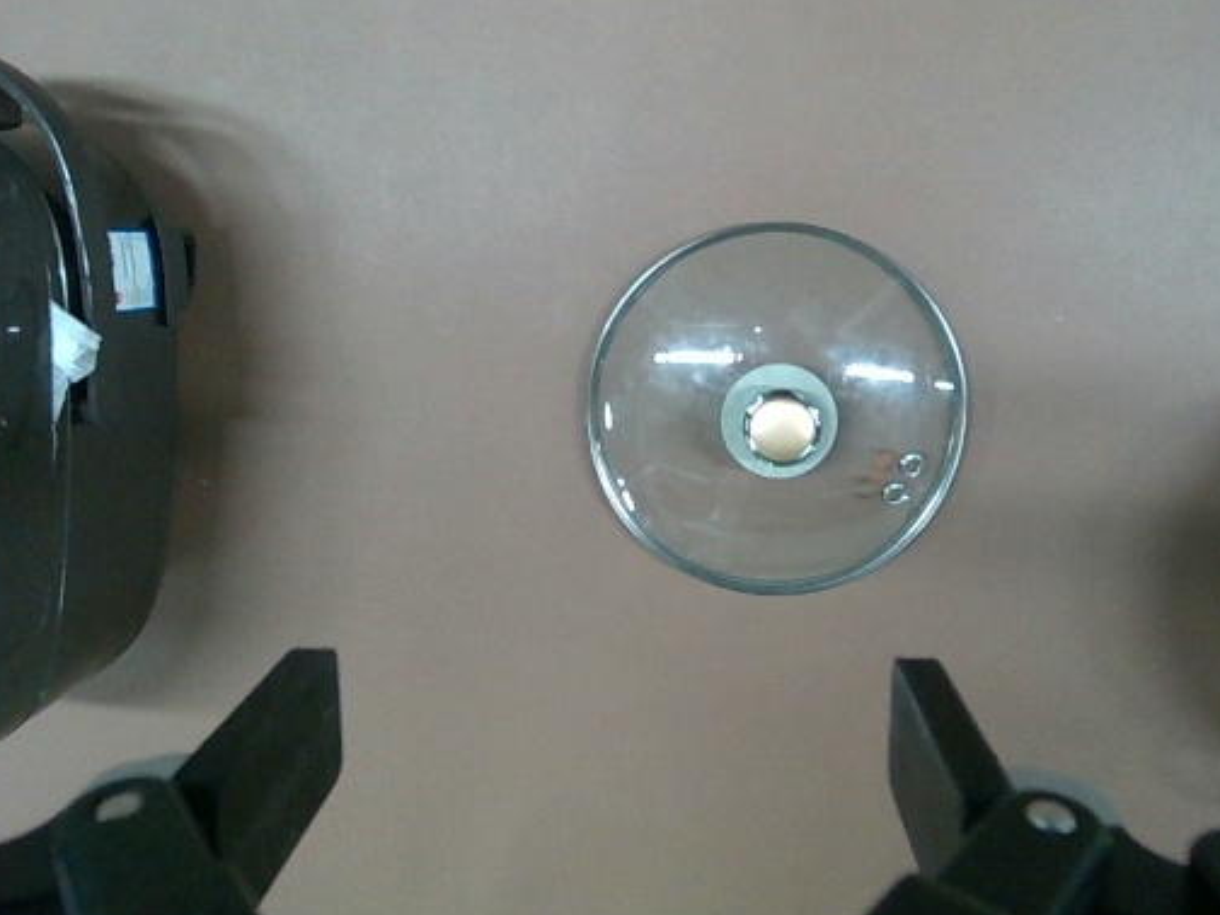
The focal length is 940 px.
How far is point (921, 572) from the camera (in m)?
0.612
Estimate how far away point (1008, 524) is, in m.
0.606
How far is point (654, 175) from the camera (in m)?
0.593
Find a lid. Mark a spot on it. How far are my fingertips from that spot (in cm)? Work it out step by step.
Where the fingertips would meet: pixel (616, 708), depth ≈ 16.4 cm
Lid: pixel (778, 390), depth ≈ 55.1 cm
Ahead = object depth - fingertip depth = 55.1 - 16.4 = 38.7 cm
Right of the fingertips ≈ 7.0 cm
Down from the fingertips ≈ -4.1 cm
Distance = √(ahead² + right² + down²) = √(38.7² + 7.0² + (-4.1)²) = 39.5 cm
